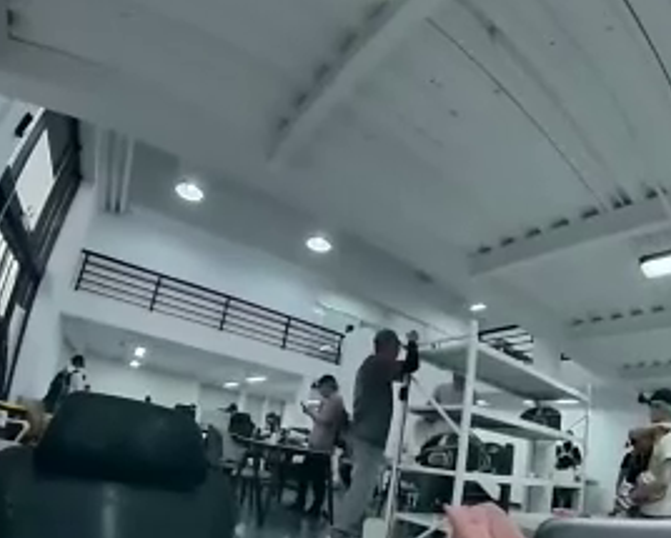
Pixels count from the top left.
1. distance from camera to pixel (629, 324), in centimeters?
approx. 351cm
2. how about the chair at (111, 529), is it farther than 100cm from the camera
no
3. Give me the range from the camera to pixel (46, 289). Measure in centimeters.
approx. 505cm
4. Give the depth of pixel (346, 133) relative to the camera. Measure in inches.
approx. 94in
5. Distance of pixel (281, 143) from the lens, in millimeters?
approx. 2338mm
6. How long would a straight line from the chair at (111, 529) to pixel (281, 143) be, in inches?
approx. 85in
